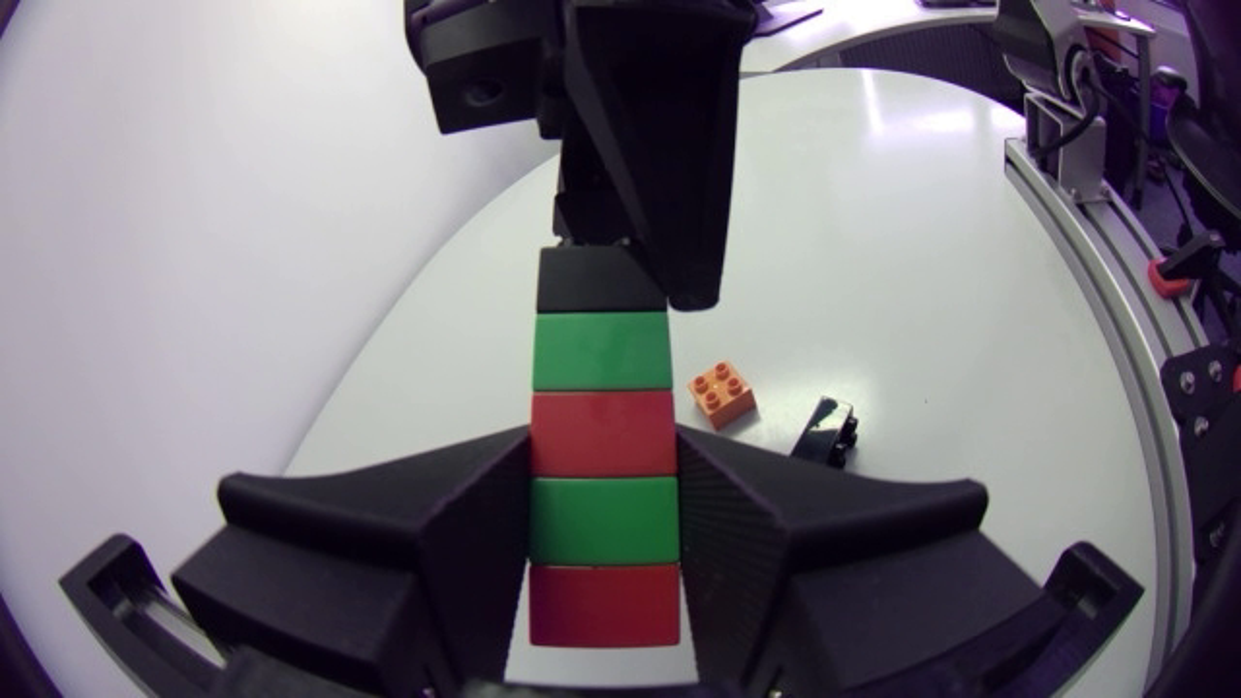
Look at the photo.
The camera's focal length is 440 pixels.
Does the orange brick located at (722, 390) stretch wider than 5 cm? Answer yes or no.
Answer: No.
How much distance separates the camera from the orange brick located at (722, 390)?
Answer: Approximately 26.2 cm.
